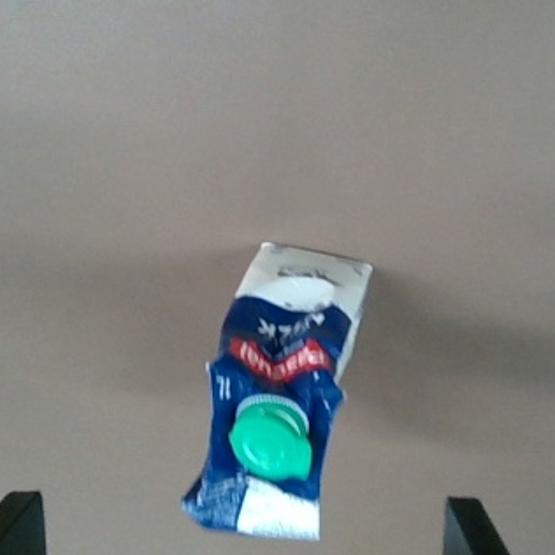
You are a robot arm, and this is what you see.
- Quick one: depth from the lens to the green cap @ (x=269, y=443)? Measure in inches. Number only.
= 10.9
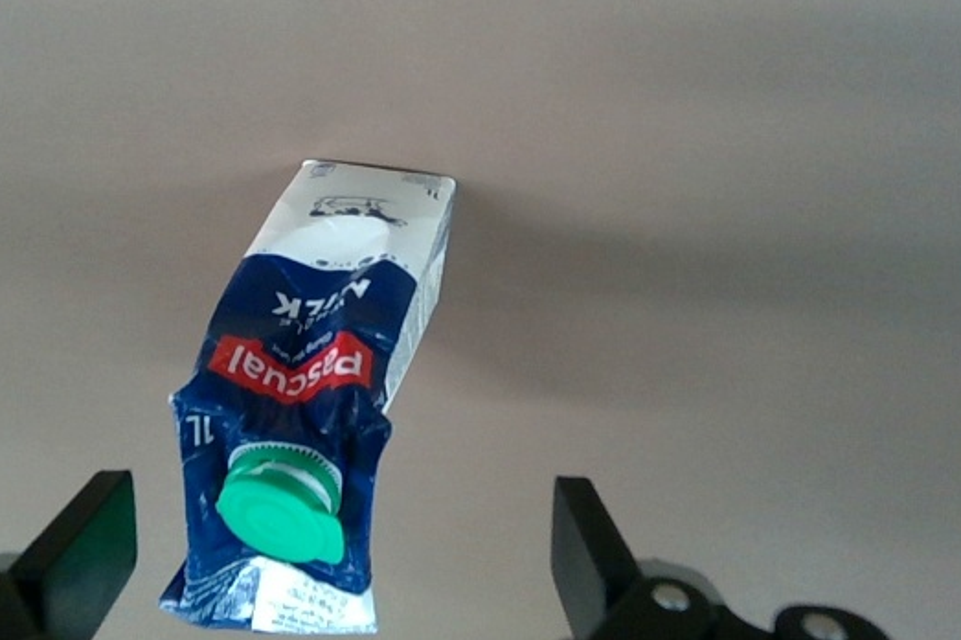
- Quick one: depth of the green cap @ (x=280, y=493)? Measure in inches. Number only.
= 6.8
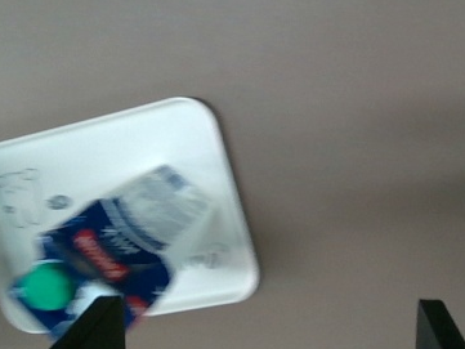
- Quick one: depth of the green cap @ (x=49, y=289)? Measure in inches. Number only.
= 12.7
